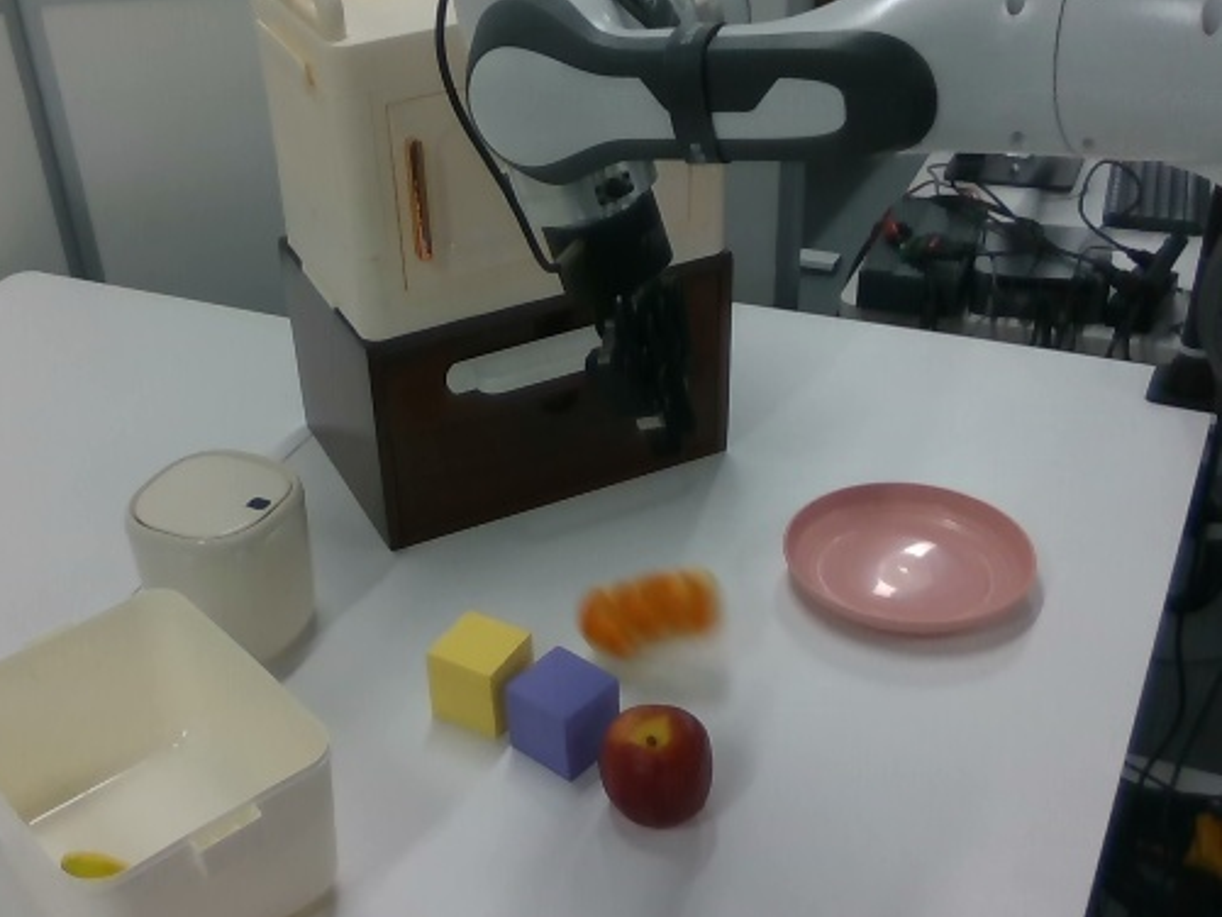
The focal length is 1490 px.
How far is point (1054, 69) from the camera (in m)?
0.65
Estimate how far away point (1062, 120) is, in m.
0.66
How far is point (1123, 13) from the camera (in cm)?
62.2
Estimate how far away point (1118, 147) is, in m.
0.66
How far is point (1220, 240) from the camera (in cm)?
60.4
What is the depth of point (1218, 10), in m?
0.60
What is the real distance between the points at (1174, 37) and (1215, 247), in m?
0.09
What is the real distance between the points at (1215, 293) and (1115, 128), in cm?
9.3
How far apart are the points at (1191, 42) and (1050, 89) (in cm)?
6.0
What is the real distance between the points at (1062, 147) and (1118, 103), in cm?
4.3
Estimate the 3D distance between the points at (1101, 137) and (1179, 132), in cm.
3.3
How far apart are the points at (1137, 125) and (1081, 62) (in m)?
0.04
